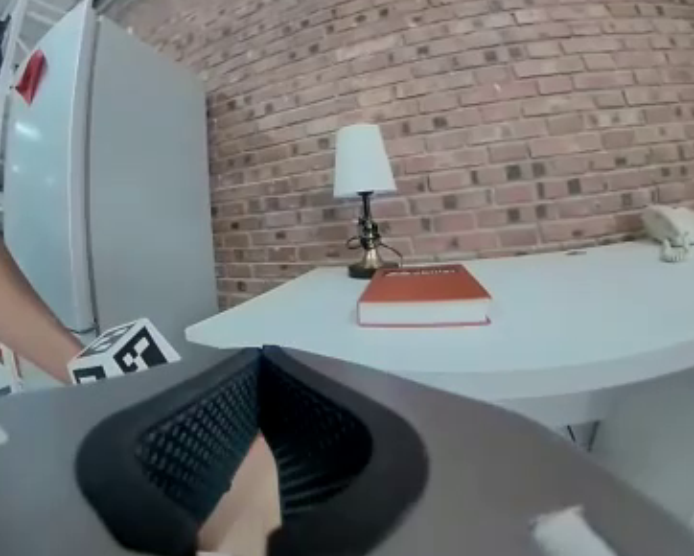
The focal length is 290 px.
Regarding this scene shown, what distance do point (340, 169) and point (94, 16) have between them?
2.578 feet

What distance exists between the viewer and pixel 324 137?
875mm

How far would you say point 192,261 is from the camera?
86.3 centimetres

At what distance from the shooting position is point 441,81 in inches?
30.06

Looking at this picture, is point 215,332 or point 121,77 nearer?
point 215,332

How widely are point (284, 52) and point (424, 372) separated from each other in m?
1.08

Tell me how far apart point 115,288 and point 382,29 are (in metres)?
1.12

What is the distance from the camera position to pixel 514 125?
751mm

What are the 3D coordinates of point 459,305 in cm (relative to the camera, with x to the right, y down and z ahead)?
(14.3, 3.7, 38.2)

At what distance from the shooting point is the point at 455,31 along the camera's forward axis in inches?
28.10

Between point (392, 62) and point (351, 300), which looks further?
point (392, 62)

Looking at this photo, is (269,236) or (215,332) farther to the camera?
(269,236)

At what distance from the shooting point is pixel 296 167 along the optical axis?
0.92 meters

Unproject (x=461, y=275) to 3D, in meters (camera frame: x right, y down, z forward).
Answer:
(0.196, -0.001, 0.511)

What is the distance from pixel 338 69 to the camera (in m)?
0.81

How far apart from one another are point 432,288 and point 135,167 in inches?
29.70

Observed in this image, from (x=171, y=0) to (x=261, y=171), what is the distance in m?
1.16

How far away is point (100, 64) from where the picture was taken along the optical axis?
0.41m

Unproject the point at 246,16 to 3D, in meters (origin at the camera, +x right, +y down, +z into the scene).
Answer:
(-0.352, -1.055, 0.821)

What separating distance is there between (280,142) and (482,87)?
0.68 metres

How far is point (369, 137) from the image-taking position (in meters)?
0.67
